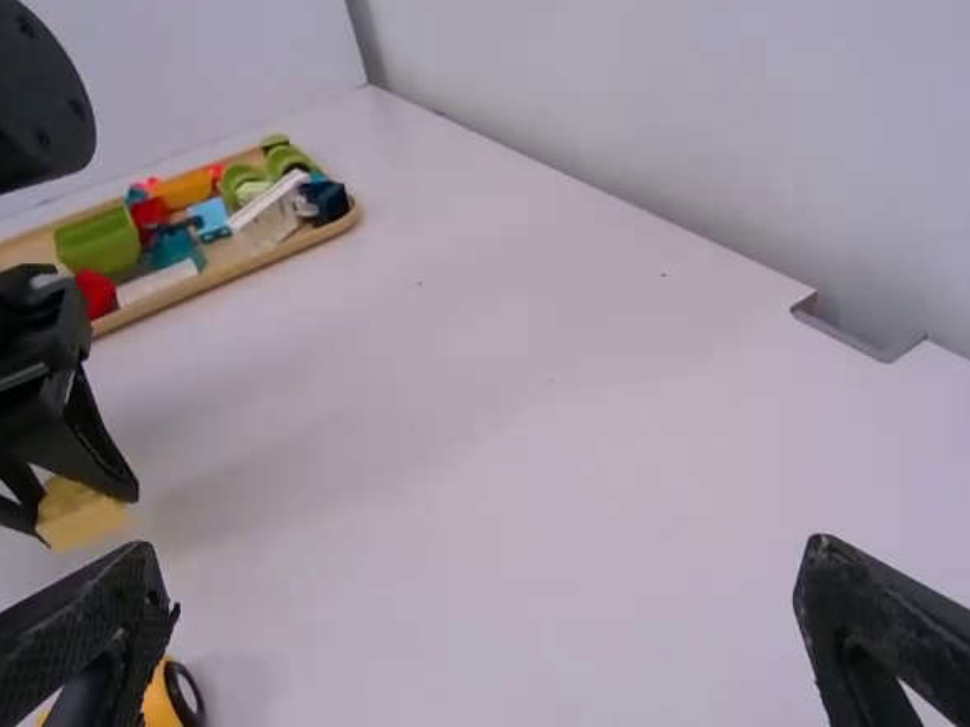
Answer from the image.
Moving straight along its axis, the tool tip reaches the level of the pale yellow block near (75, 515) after 15.6 cm.
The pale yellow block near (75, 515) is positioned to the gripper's left.
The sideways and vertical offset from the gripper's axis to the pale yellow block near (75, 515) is 18.3 cm to the left and 12.7 cm down.
